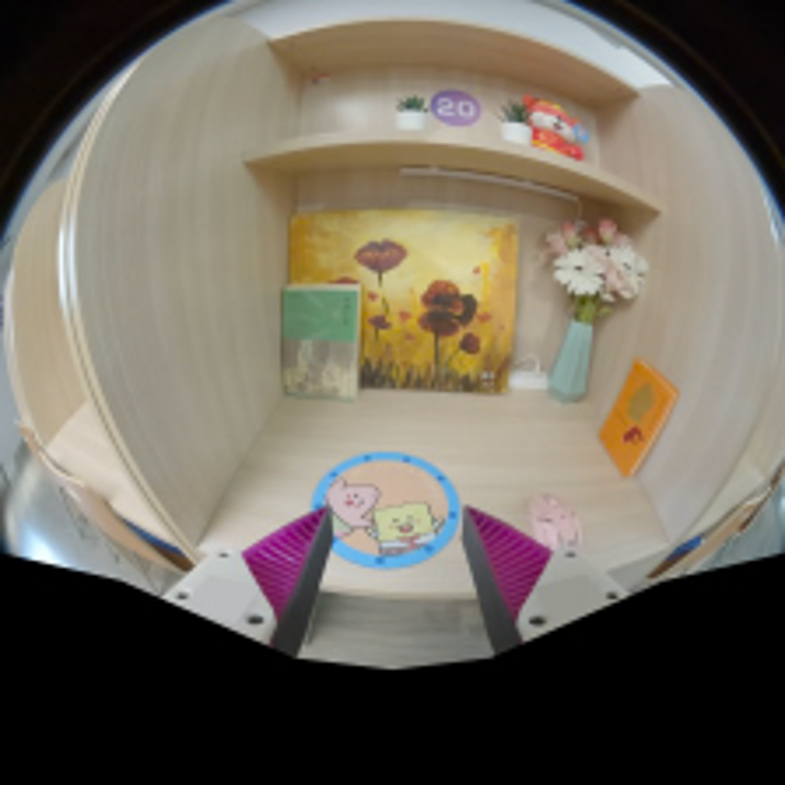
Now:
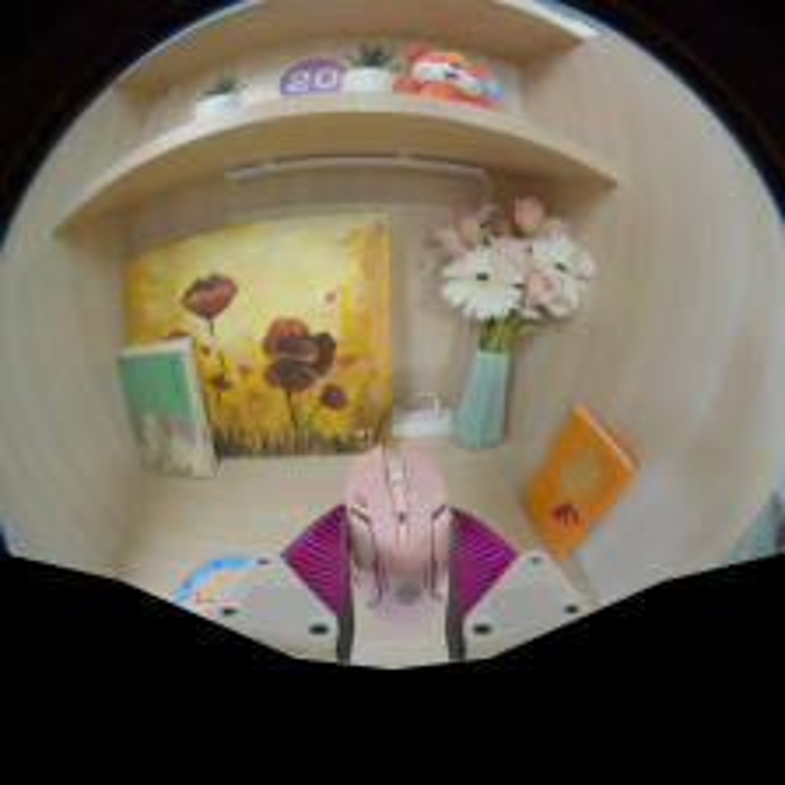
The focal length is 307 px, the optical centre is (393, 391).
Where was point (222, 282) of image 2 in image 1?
[394, 247]
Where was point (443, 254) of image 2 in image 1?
[551, 252]
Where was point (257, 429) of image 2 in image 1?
[404, 363]
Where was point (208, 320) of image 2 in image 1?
[379, 273]
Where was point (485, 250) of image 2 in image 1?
[580, 251]
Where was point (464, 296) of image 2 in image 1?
[568, 278]
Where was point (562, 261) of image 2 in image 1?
[628, 262]
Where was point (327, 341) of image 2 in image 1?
[472, 301]
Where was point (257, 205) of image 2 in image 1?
[420, 196]
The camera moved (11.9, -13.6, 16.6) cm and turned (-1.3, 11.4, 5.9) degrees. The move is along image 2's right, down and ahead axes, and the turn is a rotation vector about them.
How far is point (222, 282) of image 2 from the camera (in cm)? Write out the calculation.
Match in image 1: (394, 247)
Lens distortion: too large to triangulate
Estimated depth: about 39.7 cm
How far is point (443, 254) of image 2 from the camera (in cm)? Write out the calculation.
Match in image 1: (551, 252)
Lens distortion: too large to triangulate
Estimated depth: about 42.5 cm
